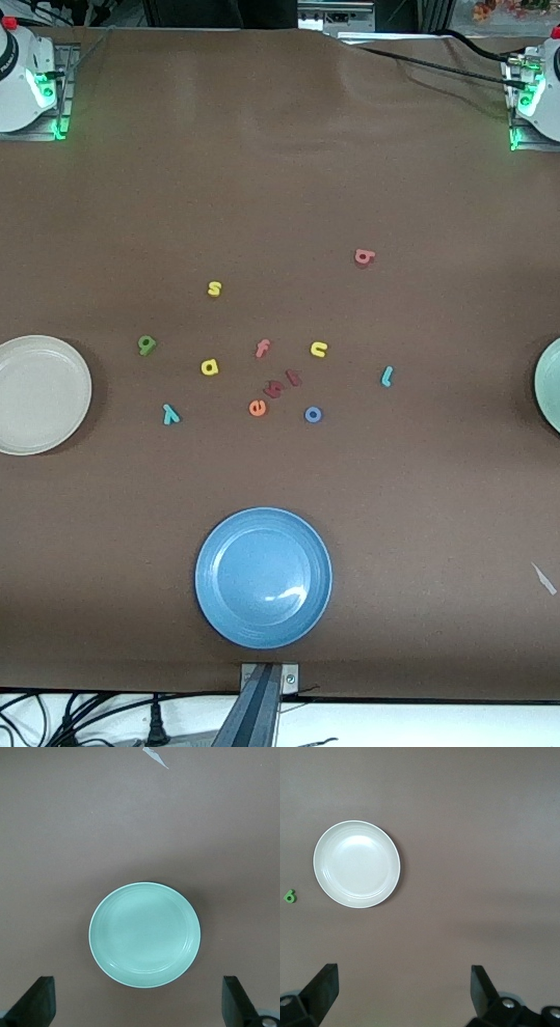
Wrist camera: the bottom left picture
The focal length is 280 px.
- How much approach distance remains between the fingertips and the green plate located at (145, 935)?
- 35.5cm.
